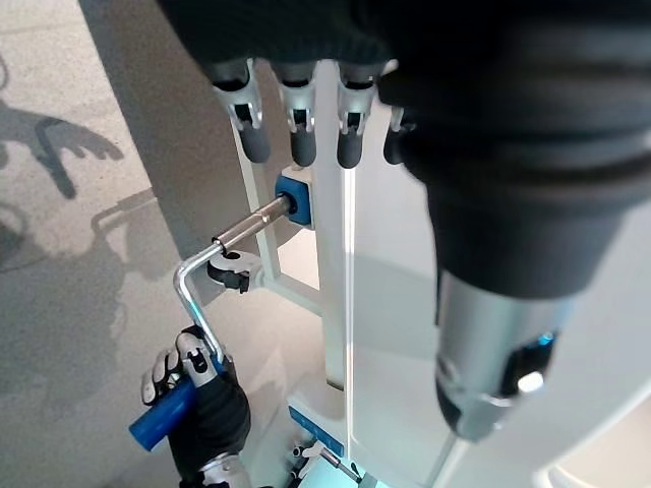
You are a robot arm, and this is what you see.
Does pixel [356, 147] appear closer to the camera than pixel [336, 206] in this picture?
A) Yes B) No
A)
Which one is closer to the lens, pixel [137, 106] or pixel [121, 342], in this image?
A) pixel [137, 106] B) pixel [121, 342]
A)
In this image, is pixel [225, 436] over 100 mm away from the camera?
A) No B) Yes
B)
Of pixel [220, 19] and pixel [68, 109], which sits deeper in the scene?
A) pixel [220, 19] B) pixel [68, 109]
B)
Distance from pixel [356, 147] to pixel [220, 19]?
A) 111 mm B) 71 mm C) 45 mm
A)
